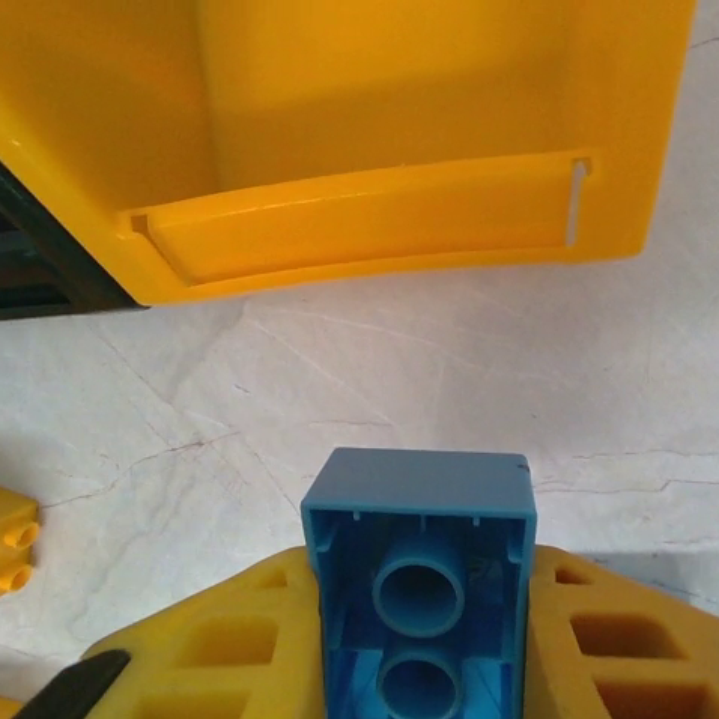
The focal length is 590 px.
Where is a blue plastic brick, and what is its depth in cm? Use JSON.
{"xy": [418, 537], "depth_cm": 7.5}
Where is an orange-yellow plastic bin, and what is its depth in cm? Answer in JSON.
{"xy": [226, 146], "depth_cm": 16.6}
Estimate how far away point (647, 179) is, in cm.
10.9
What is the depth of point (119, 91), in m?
0.128
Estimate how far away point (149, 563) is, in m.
0.194
